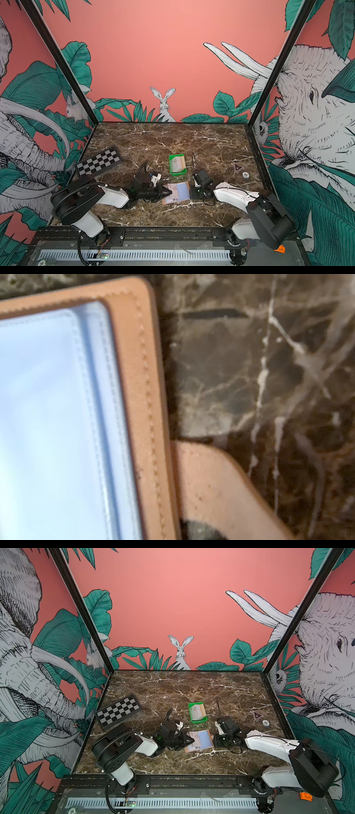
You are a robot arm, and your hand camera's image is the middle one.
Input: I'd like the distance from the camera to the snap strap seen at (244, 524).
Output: 8.5 centimetres
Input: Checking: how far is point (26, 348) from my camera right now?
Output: 9.6 centimetres
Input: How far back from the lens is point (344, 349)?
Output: 7.1 centimetres
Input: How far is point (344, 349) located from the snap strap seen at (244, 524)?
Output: 4.7 centimetres
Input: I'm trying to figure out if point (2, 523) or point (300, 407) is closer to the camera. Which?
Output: point (300, 407)
